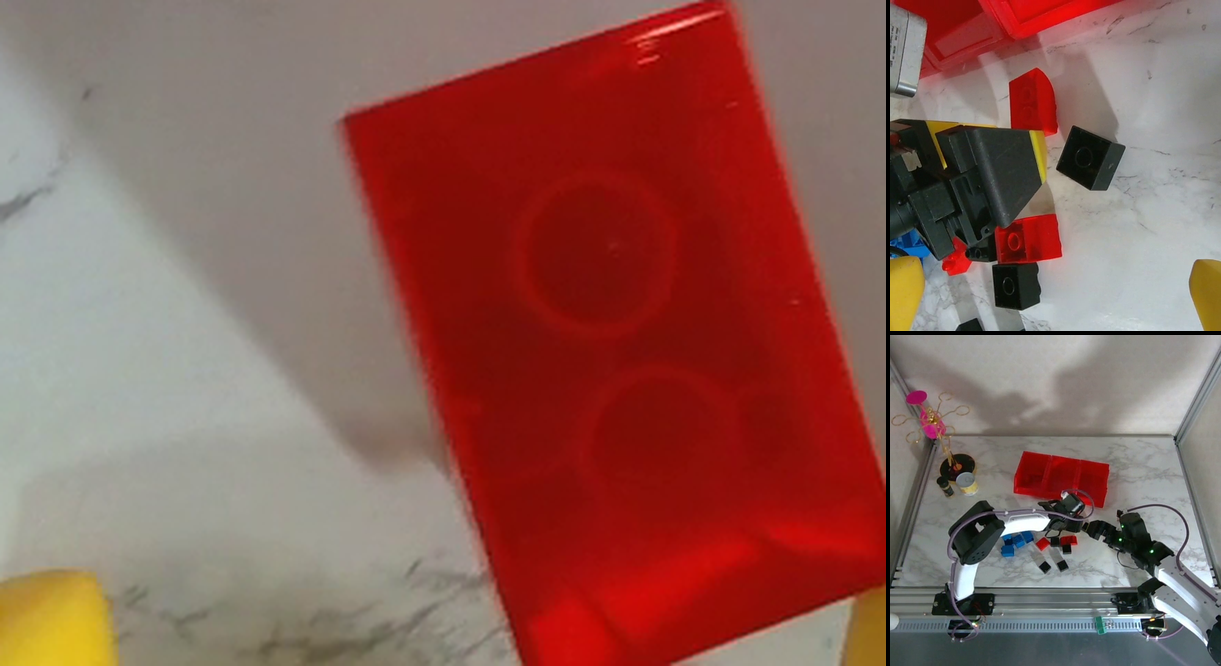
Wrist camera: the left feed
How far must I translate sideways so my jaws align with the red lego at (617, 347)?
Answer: Right by 10 mm
